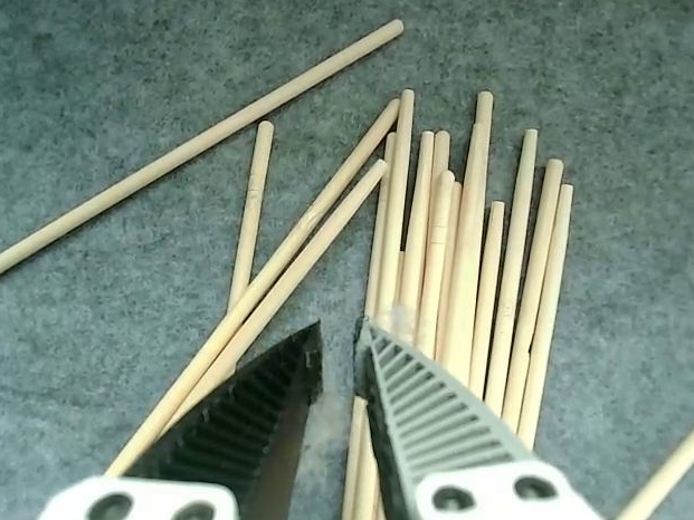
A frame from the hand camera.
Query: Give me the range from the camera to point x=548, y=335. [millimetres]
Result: Point x=548, y=335 sits about 166 millimetres away.
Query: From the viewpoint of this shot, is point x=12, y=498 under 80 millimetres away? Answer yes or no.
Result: No
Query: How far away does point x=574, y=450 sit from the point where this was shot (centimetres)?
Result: About 16.7 centimetres from the camera.
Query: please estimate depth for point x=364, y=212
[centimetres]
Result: Approximately 17.1 centimetres.
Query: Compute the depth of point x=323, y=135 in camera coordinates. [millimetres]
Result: Its depth is about 175 millimetres.
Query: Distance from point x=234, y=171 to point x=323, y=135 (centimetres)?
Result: roughly 3.3 centimetres
